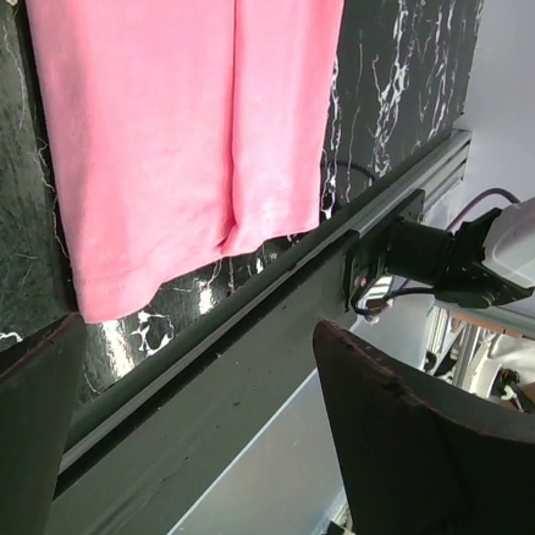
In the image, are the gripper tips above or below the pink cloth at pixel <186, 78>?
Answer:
below
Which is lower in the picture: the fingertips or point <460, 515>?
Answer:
point <460, 515>
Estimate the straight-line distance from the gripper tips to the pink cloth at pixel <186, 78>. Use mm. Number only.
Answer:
145
